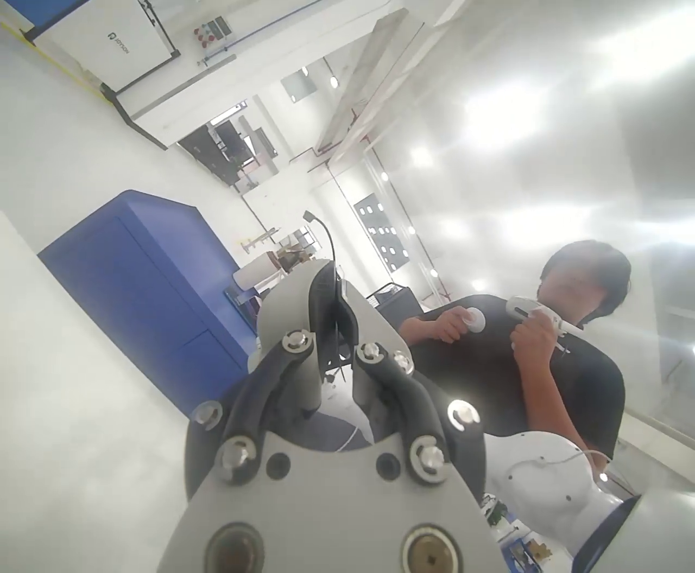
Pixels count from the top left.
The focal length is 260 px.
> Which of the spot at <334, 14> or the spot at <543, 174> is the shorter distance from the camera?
spot at <334, 14>
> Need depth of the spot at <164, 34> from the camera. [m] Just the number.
2.97
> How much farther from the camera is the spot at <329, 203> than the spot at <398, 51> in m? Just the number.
2.26
